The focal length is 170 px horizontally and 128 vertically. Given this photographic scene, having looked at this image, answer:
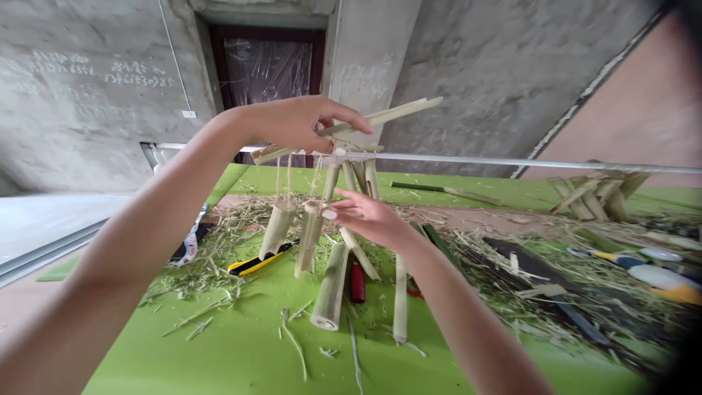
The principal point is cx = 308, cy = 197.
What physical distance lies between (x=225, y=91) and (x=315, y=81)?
887 mm

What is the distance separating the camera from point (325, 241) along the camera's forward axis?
486 millimetres

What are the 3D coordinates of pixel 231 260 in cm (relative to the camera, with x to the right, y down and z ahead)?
(-18.2, 19.8, 41.0)

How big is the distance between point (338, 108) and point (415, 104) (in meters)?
0.133

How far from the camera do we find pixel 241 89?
1.711 m

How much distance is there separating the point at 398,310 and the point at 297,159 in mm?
2065

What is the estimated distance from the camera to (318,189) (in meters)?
0.831

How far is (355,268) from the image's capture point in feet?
1.260

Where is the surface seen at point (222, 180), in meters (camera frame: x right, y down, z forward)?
(-0.482, -0.122, 0.979)

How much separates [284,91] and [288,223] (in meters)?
2.048

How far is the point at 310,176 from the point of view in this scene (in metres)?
1.069

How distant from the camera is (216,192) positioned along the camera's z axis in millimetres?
806

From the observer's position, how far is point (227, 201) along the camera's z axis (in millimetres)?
717

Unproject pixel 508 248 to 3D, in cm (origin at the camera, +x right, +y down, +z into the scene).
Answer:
(58.1, 20.0, 50.6)

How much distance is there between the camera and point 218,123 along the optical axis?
0.141 metres

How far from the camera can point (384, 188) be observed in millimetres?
975

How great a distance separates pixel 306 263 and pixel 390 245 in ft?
0.719
